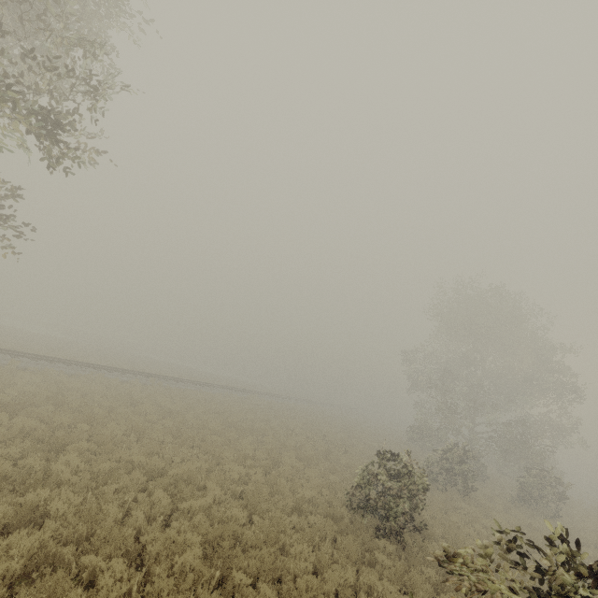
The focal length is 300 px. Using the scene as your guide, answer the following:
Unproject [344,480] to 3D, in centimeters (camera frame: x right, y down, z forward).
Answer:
(227, 910, 1498)

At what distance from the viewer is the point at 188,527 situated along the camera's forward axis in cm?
785

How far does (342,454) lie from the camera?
2062 cm

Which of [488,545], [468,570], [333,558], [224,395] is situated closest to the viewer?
[468,570]

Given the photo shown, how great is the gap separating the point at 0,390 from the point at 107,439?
24.2ft

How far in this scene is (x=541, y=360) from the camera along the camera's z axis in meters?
28.3

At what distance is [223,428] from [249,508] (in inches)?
377

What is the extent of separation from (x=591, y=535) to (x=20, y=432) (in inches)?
1127

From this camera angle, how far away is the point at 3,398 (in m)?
13.3

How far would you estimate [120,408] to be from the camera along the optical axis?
16.2 metres

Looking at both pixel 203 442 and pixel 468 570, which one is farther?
pixel 203 442

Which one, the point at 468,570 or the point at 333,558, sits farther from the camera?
the point at 333,558

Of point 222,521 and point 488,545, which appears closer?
point 488,545

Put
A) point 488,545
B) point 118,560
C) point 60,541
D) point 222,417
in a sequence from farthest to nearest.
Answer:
1. point 222,417
2. point 60,541
3. point 118,560
4. point 488,545

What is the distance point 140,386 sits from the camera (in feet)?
82.5

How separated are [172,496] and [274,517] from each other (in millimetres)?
3255

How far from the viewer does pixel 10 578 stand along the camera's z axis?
531cm

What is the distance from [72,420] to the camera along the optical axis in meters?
12.5

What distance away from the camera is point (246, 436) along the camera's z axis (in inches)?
729

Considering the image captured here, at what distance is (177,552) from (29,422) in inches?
330
